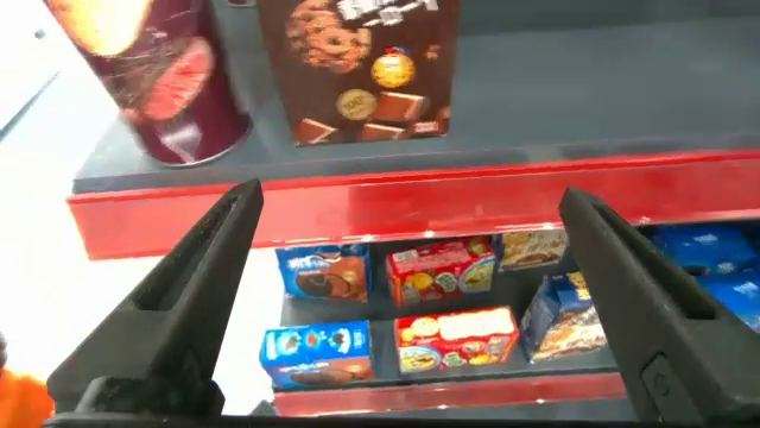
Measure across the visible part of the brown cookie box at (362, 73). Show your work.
Real size ≈ 8.6 cm
Opposite edges: (274, 73), (454, 73)
Apparent size = 454 - 274 = 180 px
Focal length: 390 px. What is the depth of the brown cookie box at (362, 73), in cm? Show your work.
Depth = focal length * real size / apparent size = 390 * 8.6 / 180 = 18.6 cm
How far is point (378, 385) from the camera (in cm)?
50.1
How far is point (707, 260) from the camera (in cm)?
46.6
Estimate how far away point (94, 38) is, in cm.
16.5
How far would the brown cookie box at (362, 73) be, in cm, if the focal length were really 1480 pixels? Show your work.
Depth = focal length * real size / apparent size = 1480 * 8.6 / 180 = 70.7 cm
